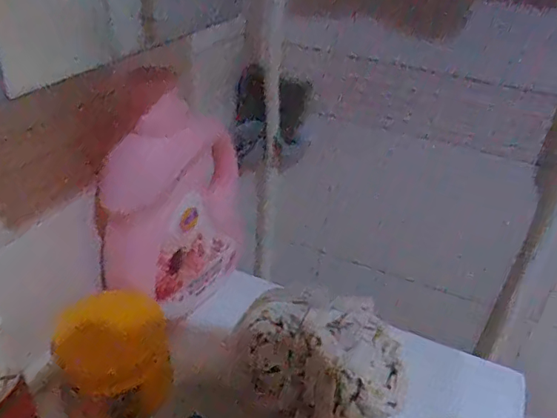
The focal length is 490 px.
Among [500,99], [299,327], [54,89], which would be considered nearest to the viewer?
[500,99]

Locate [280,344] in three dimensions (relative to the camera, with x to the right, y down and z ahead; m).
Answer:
(0.002, 0.137, 0.489)

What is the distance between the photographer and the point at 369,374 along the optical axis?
1.620 ft

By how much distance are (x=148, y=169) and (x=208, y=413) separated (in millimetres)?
245

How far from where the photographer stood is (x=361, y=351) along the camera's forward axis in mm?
496

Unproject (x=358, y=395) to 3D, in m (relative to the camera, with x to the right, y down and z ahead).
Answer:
(0.078, 0.180, 0.472)

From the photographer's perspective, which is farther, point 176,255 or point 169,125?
point 176,255

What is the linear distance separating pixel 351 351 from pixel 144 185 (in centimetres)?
26.5

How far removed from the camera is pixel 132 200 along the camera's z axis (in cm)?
47.8

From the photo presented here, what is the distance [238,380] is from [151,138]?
0.25 m

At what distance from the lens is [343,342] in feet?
1.62

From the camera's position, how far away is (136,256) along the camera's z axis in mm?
497

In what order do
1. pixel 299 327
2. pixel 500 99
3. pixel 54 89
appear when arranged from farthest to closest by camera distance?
pixel 299 327
pixel 54 89
pixel 500 99

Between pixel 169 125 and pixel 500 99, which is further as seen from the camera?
pixel 169 125

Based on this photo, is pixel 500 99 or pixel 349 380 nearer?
pixel 500 99

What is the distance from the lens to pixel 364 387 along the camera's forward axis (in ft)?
1.55

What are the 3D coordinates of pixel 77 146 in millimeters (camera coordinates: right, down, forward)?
(-188, -59, 456)

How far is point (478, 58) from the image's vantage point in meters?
0.27

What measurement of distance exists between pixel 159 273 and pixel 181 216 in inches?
2.64

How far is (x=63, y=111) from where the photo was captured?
44.7 centimetres

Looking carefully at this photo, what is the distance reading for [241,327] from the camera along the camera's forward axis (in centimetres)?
53.4

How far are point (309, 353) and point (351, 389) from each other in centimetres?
5.6

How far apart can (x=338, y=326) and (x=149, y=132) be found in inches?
10.46
